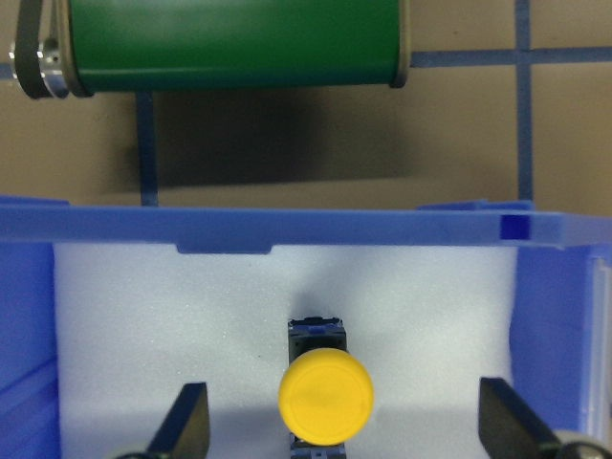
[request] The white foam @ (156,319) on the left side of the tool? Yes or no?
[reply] yes
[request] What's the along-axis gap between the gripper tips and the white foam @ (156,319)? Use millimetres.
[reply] 94
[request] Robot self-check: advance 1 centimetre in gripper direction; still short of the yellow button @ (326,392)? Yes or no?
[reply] yes
